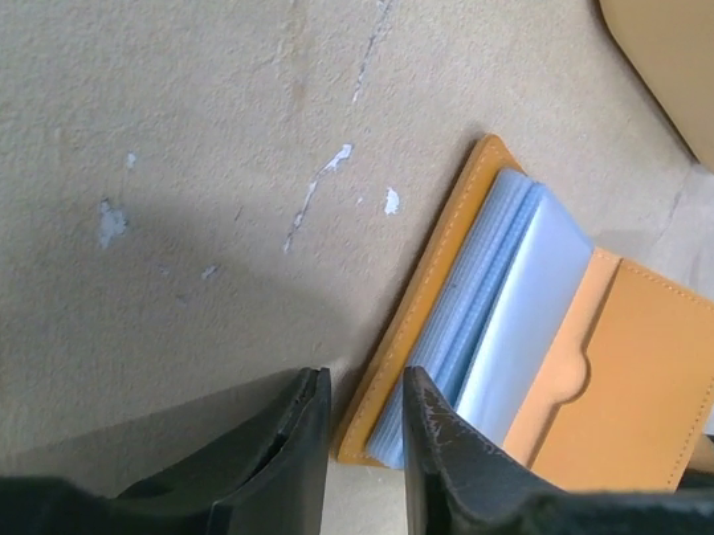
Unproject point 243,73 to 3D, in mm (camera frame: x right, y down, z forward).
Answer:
(-23, -40, 119)

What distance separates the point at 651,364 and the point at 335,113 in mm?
143

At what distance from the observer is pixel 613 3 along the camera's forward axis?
17.6 centimetres

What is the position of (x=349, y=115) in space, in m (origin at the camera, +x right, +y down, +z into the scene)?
(-0.002, -0.036, 0.138)

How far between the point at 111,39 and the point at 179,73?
0.013m

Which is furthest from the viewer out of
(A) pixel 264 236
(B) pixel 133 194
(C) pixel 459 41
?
(C) pixel 459 41

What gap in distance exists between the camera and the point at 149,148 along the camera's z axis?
0.112 m

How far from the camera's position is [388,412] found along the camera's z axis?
158 mm

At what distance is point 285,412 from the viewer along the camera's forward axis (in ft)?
0.347

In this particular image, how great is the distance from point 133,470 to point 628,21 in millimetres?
190

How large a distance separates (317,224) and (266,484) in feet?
0.252

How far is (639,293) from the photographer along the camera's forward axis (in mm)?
199

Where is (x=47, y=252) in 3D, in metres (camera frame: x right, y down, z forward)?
(-0.055, -0.003, 0.106)

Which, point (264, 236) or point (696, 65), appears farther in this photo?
point (696, 65)

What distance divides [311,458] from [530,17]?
140 mm

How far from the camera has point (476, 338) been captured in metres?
0.166

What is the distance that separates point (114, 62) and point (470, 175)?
0.319ft

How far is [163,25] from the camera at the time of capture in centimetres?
10.8

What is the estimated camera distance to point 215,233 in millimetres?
125

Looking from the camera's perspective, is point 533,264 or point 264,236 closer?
point 264,236

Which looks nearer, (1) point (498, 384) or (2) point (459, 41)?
(2) point (459, 41)

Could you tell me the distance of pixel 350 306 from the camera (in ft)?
0.508

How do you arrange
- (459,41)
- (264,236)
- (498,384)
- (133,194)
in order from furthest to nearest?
(498,384) → (459,41) → (264,236) → (133,194)
